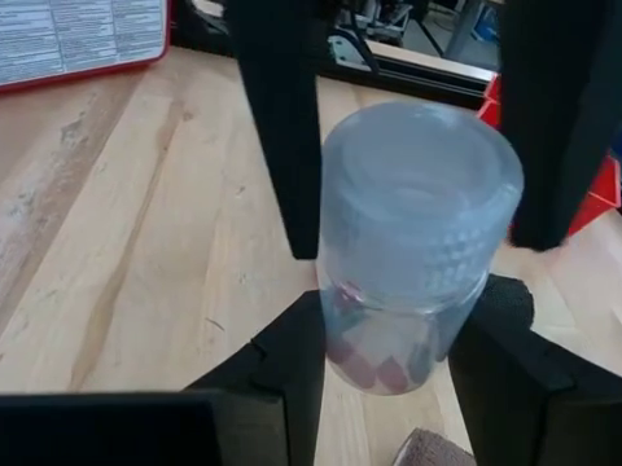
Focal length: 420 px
Camera-wise, pixel x=388, y=22 or pixel x=77, y=117, which is closer? Use a full sentence.
In the depth comparison of pixel x=388, y=22 and pixel x=77, y=117, the closer one is pixel x=77, y=117.
Estimate the distance between the camera and pixel x=366, y=425. Use a full sentence.
The camera depth at pixel x=366, y=425 is 224 mm.
Let me know the depth of pixel x=223, y=312. Use a full sentence.
The estimated depth of pixel x=223, y=312 from the camera is 258 mm.
How far is pixel x=616, y=215 from where the picture was taken? Use a full sentence.
The camera sees pixel x=616, y=215 at a depth of 457 mm.
Distance of pixel x=616, y=215 relative to pixel x=77, y=117? Use a full sentence.
Pixel x=616, y=215 lies at a distance from pixel x=77, y=117 of about 563 mm.
